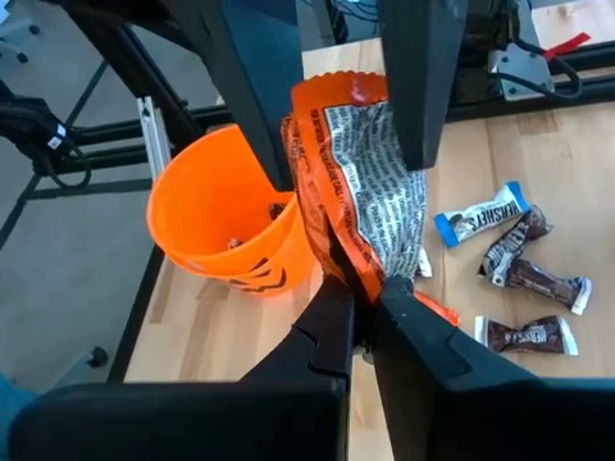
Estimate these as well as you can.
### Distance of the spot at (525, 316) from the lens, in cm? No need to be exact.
34 cm

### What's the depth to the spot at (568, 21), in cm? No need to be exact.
51 cm

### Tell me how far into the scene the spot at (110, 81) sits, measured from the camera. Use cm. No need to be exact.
278 cm

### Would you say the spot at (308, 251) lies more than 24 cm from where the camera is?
yep

